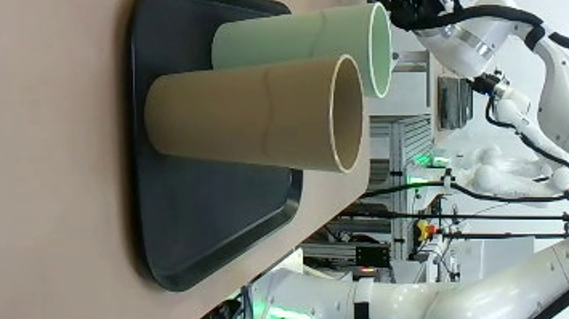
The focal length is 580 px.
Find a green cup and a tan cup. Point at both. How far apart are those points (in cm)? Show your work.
Green cup: at (358, 29), depth: about 47.6 cm
Tan cup: at (289, 116), depth: about 38.3 cm
Gap across the image: about 8.8 cm
Depth gap = 47.6 - 38.3 = 9.3 cm
Straight-line distance = sqrt(gap across the image^2 + depth gap^2) = sqrt(8.8^2 + 9.3^2) = 12.8 cm
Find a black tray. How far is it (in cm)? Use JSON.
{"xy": [201, 212], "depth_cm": 51.2}
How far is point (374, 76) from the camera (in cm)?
49.7
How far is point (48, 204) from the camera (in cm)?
32.8
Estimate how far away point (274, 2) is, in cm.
64.8
